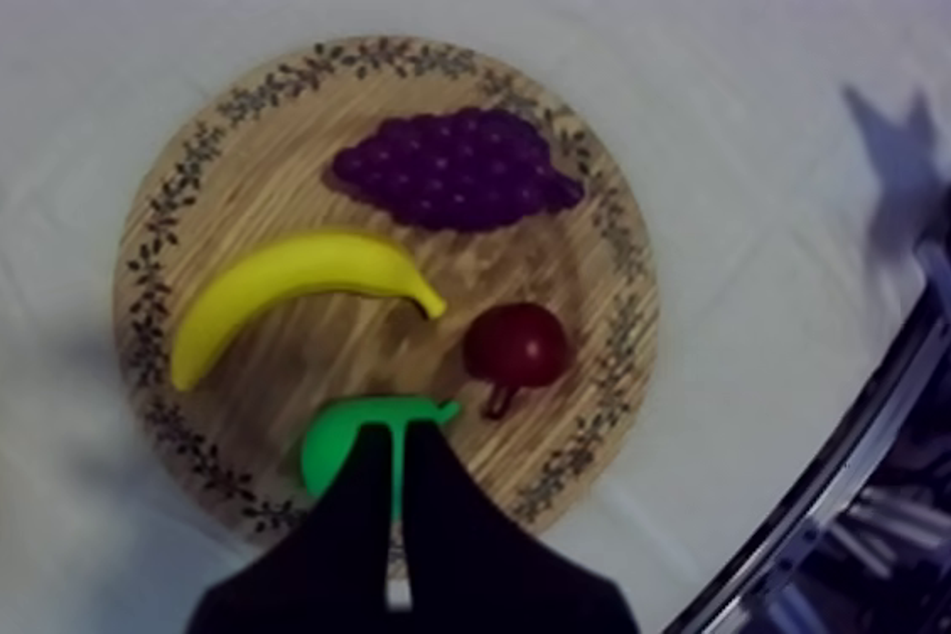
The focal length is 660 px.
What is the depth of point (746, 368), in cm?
40.6
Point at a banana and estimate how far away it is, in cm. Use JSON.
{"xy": [322, 260], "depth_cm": 36.5}
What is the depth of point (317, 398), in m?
0.395
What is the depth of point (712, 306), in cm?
40.7
